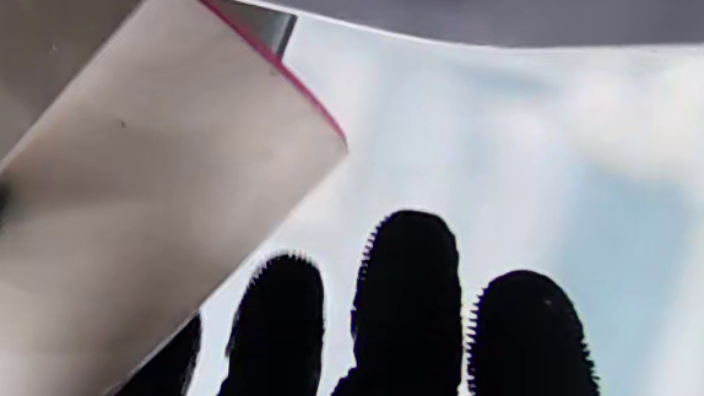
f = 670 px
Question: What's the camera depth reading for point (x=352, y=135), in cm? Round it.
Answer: Around 33 cm.

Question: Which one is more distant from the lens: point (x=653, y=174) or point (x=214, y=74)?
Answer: Point (x=653, y=174).

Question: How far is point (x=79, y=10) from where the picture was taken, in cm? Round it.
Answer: Around 34 cm.

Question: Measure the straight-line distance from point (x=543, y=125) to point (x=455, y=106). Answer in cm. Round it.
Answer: Around 4 cm.

